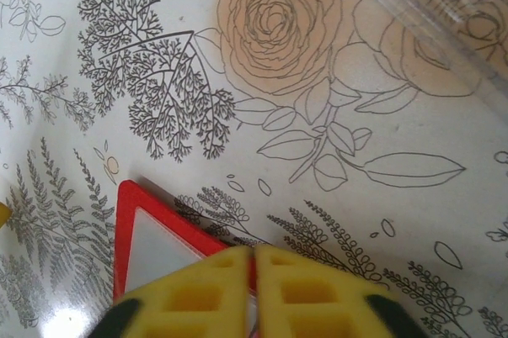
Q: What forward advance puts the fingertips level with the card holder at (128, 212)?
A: Approx. 3 centimeters
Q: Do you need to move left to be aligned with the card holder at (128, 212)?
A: Yes
